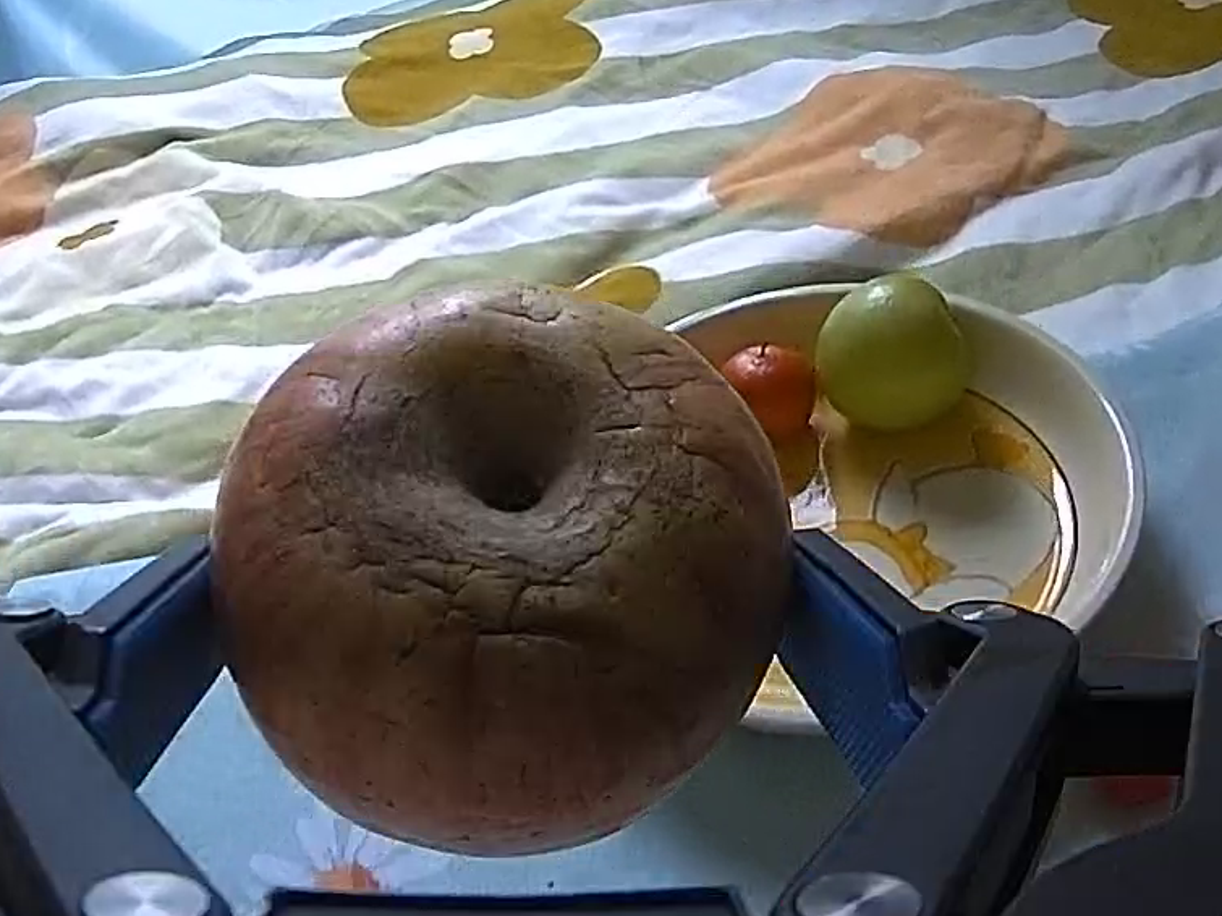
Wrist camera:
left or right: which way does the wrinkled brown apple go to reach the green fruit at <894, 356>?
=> Right.
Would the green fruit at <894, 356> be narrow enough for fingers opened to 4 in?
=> Yes.
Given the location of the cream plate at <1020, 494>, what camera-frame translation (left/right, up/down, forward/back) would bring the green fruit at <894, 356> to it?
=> 1.6 in to the right; 1.8 in down; 0.7 in back.
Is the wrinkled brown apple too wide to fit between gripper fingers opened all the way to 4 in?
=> No.
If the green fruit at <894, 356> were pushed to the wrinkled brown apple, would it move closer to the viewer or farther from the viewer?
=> Closer.
